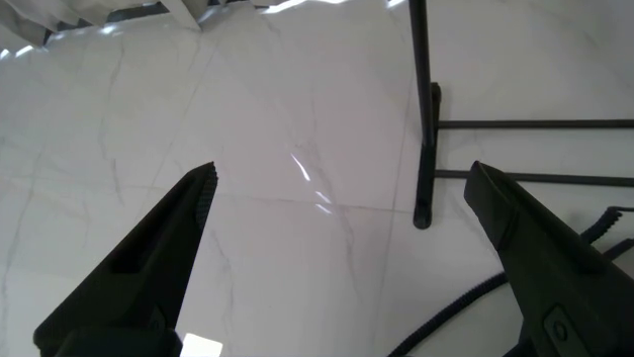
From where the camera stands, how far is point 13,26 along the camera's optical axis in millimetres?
1710

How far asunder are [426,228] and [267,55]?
0.846m

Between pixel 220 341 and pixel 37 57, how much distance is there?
1.959 meters

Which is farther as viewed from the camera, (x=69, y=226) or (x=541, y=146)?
(x=69, y=226)

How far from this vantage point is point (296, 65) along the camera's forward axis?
1.142m

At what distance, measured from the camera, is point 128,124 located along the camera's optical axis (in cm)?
127.2

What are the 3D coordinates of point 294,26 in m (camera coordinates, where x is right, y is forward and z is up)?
(-0.084, 1.235, 0.570)

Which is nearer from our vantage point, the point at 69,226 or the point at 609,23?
the point at 609,23

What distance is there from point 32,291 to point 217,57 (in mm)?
1028

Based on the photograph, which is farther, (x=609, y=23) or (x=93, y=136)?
(x=93, y=136)

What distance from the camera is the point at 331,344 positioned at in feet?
2.337

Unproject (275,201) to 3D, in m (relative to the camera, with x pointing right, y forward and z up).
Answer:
(-0.117, 0.922, -0.066)

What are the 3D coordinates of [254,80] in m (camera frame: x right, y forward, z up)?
(-0.224, 1.172, 0.349)

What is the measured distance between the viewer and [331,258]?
0.801 m

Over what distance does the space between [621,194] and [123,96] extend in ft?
5.397

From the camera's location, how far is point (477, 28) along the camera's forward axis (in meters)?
0.977

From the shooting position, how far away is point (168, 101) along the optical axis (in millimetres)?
1264

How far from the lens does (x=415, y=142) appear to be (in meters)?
0.874

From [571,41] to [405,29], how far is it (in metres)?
0.448

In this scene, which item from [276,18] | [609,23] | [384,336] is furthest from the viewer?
[276,18]

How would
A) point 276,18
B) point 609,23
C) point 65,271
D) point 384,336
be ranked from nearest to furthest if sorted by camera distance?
point 384,336
point 609,23
point 65,271
point 276,18

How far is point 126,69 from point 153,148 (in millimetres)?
547

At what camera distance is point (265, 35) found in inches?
49.81
